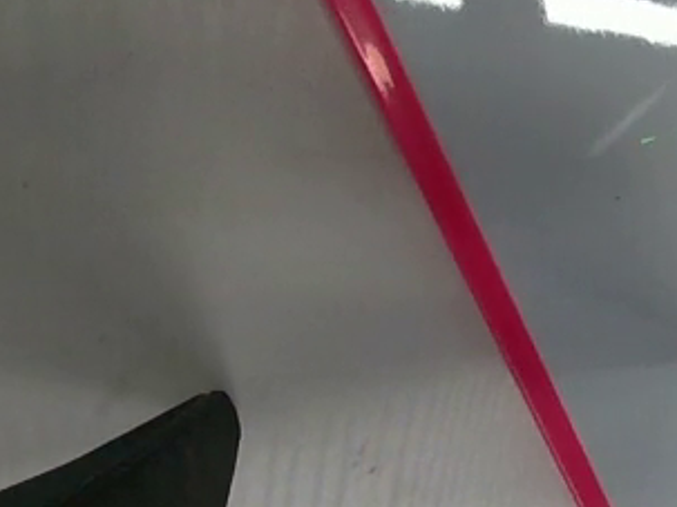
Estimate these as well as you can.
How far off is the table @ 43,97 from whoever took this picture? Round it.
0.14 m.
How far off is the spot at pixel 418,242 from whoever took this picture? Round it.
0.15 m.
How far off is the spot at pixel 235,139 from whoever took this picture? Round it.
0.14 m.
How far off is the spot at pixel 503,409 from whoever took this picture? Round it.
0.16 m.
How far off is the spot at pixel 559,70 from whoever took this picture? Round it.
0.14 m.
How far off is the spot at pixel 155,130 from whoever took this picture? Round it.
0.14 m.
